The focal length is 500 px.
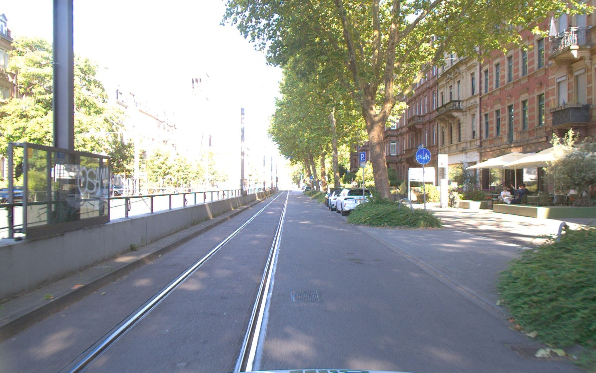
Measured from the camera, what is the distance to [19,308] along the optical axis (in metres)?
5.56

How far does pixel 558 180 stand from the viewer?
21.6 metres

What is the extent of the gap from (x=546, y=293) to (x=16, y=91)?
61.5m

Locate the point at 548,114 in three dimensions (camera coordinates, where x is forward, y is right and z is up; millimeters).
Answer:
(31731, 15589, 4171)

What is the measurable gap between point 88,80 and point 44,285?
177ft

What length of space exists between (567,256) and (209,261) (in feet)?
20.7

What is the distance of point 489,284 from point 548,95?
2771cm

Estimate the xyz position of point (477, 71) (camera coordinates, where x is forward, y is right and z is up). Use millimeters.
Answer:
(43702, 15206, 9314)

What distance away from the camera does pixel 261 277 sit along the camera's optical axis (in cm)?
830

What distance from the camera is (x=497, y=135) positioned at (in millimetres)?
39390

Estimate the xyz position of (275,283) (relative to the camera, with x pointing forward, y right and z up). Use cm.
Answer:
(777, -42, -148)

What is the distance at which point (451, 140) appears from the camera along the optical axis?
50.9 meters

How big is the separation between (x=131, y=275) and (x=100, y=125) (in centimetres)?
4861

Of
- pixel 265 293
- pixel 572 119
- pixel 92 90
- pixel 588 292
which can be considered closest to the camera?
pixel 588 292

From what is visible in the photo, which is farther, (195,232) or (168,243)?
(195,232)

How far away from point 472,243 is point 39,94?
159 ft

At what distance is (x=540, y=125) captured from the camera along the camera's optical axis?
107ft

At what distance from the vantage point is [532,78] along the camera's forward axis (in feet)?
111

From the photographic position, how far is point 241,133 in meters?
37.8

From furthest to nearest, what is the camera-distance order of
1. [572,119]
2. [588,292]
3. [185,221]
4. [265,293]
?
1. [572,119]
2. [185,221]
3. [265,293]
4. [588,292]

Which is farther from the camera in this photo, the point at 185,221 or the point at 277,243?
the point at 185,221

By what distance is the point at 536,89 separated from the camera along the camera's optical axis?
3338cm

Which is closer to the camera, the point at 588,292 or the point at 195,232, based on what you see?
the point at 588,292
